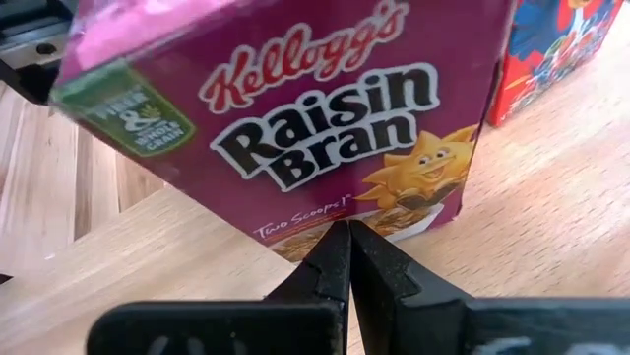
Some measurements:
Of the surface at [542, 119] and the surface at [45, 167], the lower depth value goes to the surface at [542, 119].
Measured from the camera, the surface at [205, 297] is 0.158 m away.
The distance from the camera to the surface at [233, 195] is 0.082 m.
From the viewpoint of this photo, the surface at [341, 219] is 0.109 m away.
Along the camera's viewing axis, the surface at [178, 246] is 0.179 m out.
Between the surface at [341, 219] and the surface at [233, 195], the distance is 0.041 m.
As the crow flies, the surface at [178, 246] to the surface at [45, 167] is 0.270 m.
